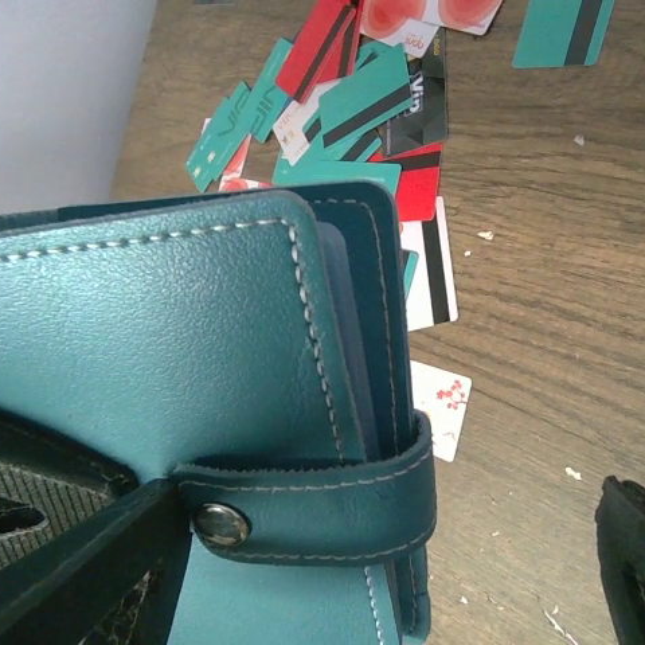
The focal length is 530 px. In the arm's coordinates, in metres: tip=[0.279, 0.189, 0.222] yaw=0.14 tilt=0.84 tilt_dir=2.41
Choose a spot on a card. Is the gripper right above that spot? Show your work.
Card: pixel (563, 32)
Going straight down, the gripper lands at: (394, 511)
Error right in the picture ≈ -0.023 m (as if seen from straight overhead; perspective puts the point's pixel right of the landing spot)
Error up in the picture ≈ 0.240 m
Picture right, in the arm's axes = (cos(yaw), sin(yaw)) = (cos(0.14), sin(0.14)) = (0.990, 0.140)
Picture up, in the arm's axes = (-sin(yaw), cos(yaw)) = (-0.140, 0.990)
Move = error right × picture right + error up × picture up = -0.023 × (0.990, 0.140) + 0.240 × (-0.140, 0.990) = (-0.056, 0.234) m
Goal = tip + move = (0.279, 0.189) + (-0.056, 0.234) = (0.223, 0.423) m
Distance to move = √((-0.056)² + 0.234²) = 0.241 m
Lined up (within 0.02 m)? 0.241 ≥ 0.02, so no
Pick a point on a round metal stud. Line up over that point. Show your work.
Round metal stud: pixel (219, 523)
Going straight down, the gripper lands at: (394, 511)
Error right in the picture ≈ -0.019 m
Error up in the picture ≈ -0.001 m
Picture right, in the arm's axes = (cos(yaw), sin(yaw)) = (cos(0.14), sin(0.14)) = (0.990, 0.140)
Picture up, in the arm's axes = (-sin(yaw), cos(yaw)) = (-0.140, 0.990)
Move = error right × picture right + error up × picture up = -0.019 × (0.990, 0.140) + (-0.001) × (-0.140, 0.990) = (-0.019, -0.004) m
Goal = tip + move = (0.279, 0.189) + (-0.019, -0.004) = (0.260, 0.185) m
Distance to move = √((-0.019)² + (-0.004)²) = 0.019 m
Lined up already (within 0.02 m)? 0.019 < 0.02, so yes
